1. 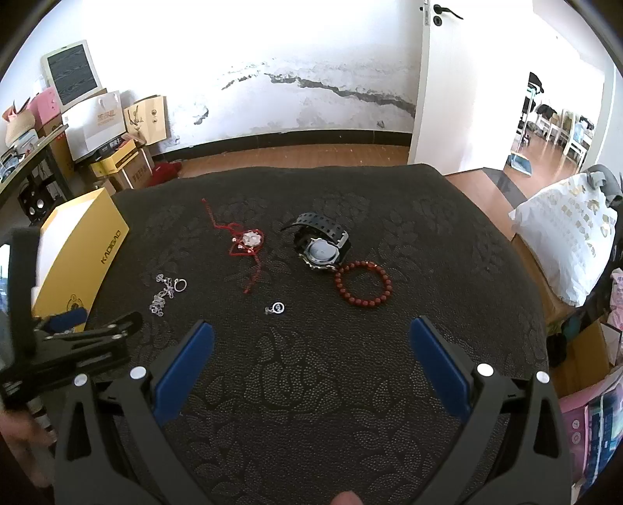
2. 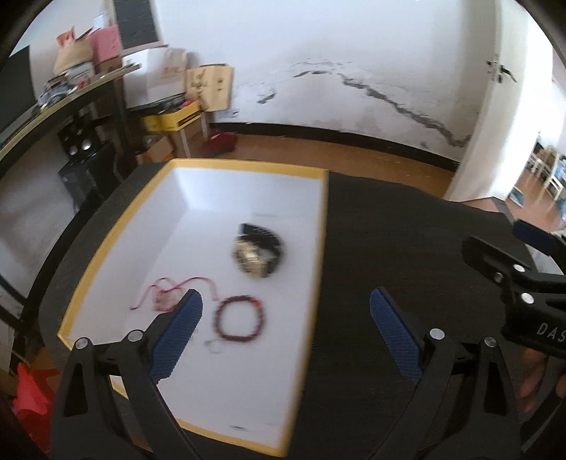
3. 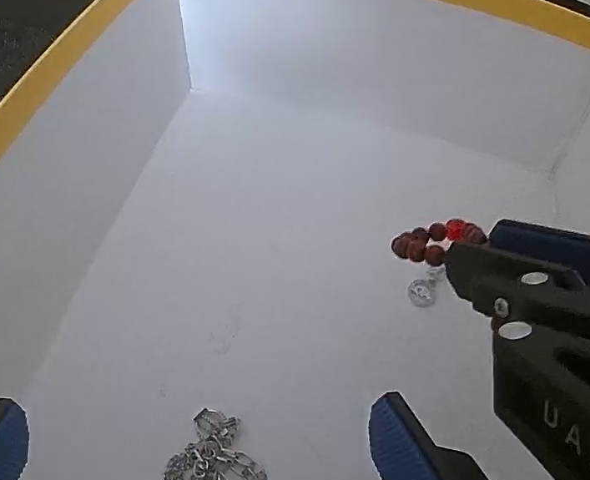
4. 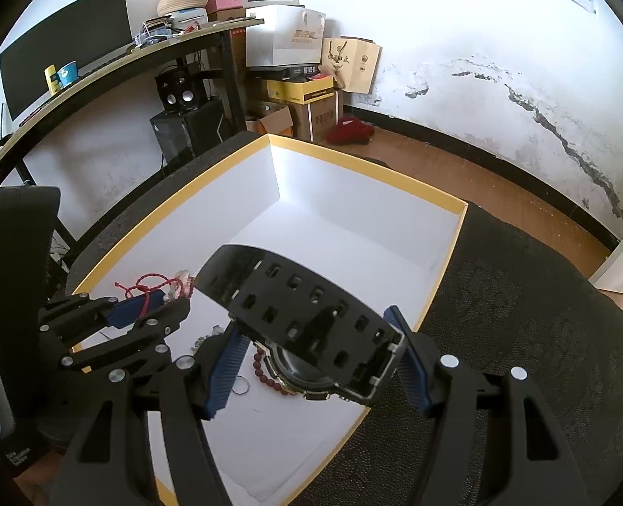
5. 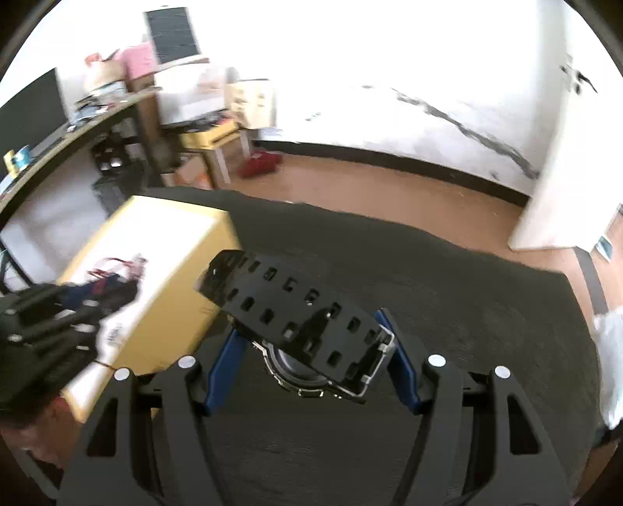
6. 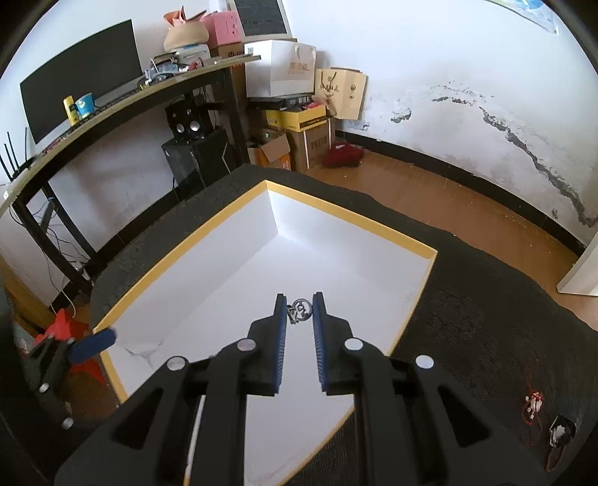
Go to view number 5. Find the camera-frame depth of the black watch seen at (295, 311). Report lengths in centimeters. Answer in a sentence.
The camera's distance to the black watch seen at (295, 311) comes out to 6.4 cm.
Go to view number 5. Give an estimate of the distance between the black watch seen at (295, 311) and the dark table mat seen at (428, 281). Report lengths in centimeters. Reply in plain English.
Straight-line distance, the black watch seen at (295, 311) to the dark table mat seen at (428, 281): 31.0 cm.
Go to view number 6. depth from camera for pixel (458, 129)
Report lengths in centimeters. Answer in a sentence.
From where the picture was taken, pixel (458, 129) is about 98.6 cm away.
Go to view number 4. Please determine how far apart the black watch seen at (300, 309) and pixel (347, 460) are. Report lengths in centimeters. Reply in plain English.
Straight-line distance, the black watch seen at (300, 309) to pixel (347, 460): 19.4 cm.
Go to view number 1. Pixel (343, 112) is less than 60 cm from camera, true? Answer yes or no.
no
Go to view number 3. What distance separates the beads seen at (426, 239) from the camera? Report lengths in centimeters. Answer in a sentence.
The beads seen at (426, 239) lie at roughly 18.1 cm from the camera.
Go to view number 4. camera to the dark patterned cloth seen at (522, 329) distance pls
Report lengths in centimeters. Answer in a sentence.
In camera coordinates, the dark patterned cloth seen at (522, 329) has a depth of 21.0 cm.
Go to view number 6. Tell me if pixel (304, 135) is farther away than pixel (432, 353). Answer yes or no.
yes
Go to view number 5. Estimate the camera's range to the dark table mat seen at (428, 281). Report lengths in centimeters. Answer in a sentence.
The dark table mat seen at (428, 281) has a depth from the camera of 31.9 cm.
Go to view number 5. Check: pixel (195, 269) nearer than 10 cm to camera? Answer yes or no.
no
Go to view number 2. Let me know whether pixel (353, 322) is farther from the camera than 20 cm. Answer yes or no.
yes
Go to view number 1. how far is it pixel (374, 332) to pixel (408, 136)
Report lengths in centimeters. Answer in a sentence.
The real-world distance between pixel (374, 332) and pixel (408, 136) is approximately 161.4 cm.
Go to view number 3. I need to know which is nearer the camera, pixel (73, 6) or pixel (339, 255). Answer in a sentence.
When pixel (73, 6) and pixel (339, 255) are compared by distance to the camera, the closer is pixel (339, 255).
